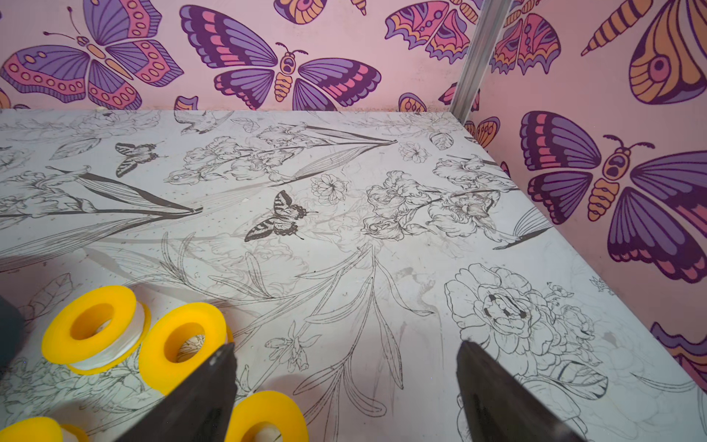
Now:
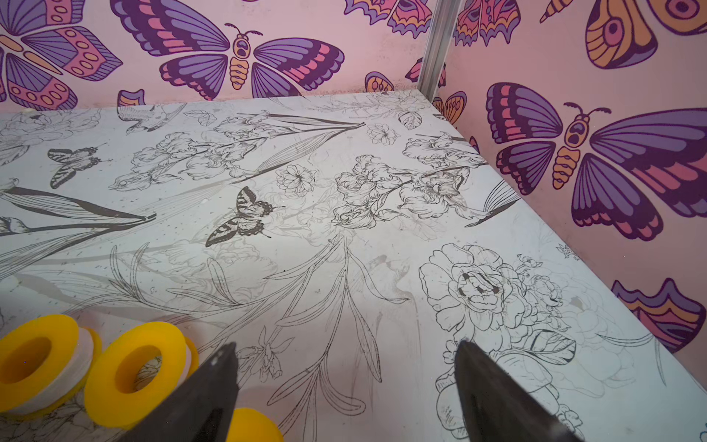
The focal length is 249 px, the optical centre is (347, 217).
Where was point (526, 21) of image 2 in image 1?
[566, 53]
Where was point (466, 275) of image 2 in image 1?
[493, 297]
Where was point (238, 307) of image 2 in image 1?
[271, 300]
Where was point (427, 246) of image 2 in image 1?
[453, 263]
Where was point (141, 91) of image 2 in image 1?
[196, 97]
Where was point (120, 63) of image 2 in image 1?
[182, 72]
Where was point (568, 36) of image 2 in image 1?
[611, 70]
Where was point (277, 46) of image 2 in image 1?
[320, 65]
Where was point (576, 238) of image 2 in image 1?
[611, 273]
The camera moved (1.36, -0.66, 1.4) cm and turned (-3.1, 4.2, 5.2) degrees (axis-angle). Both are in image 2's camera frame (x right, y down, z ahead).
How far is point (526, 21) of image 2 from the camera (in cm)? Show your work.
In image 1: (566, 53)
Lens distortion: small, but non-square pixels can throw off triangulation
Depth by eye ≈ 35.4 cm
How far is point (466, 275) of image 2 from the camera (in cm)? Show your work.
In image 1: (493, 297)
Lens distortion: small
Corrected for the turn = (493, 297) rotated by (3.1, -4.2, -5.2) degrees = (473, 268)
Disparity in x = 473 − 466 = 7 px, too small to triangulate
Depth by eye ≈ 25.4 cm
